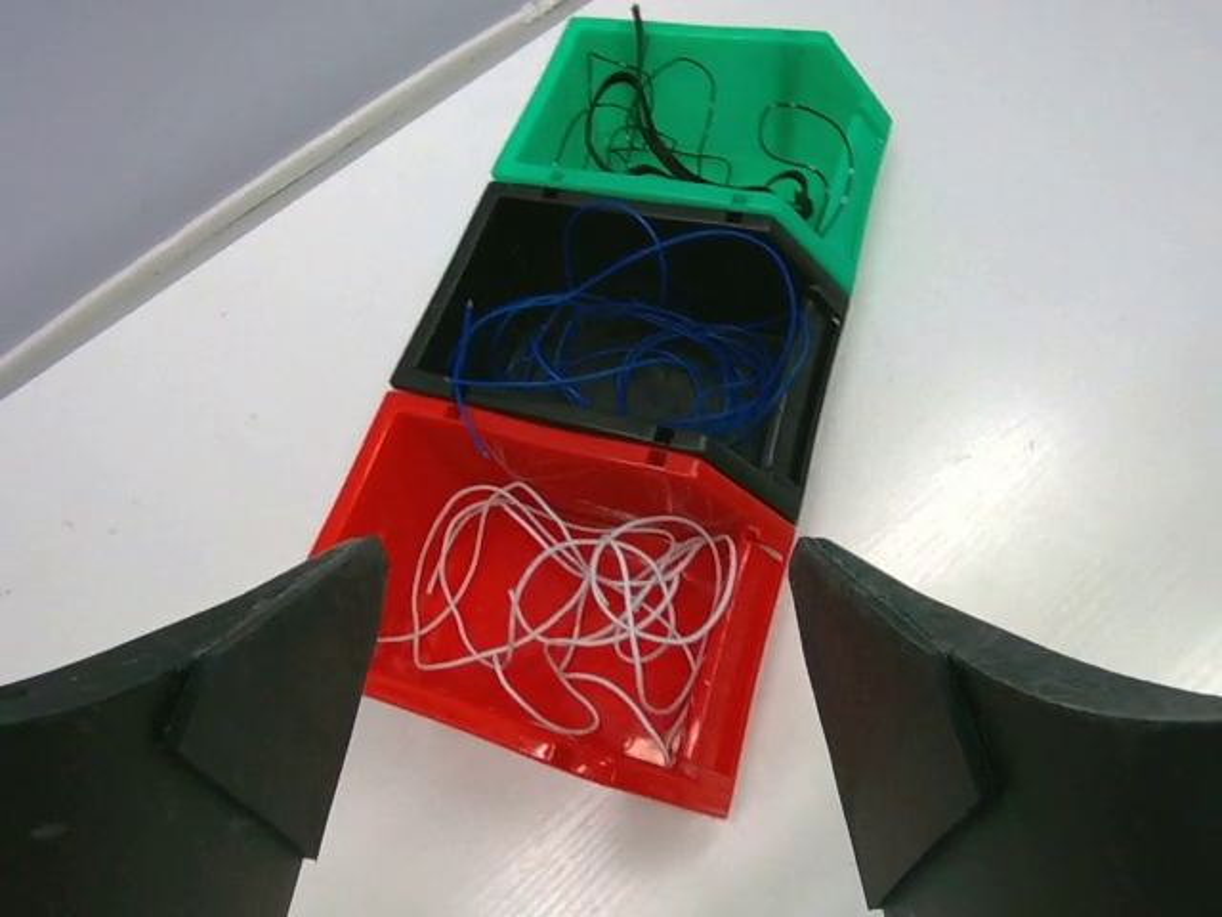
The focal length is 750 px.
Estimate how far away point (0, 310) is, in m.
0.470
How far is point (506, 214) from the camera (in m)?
0.365
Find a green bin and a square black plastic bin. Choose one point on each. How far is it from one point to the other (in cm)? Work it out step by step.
Green bin: pixel (753, 109), depth ≈ 41.4 cm
Square black plastic bin: pixel (506, 258), depth ≈ 37.1 cm
Difference across the image ≈ 16.2 cm
Depth difference = 41.4 - 37.1 = 4.3 cm
Total distance = sqrt(difference across the image^2 + depth difference^2) = sqrt(16.2^2 + 4.3^2) = 16.8 cm
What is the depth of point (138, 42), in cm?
42.2
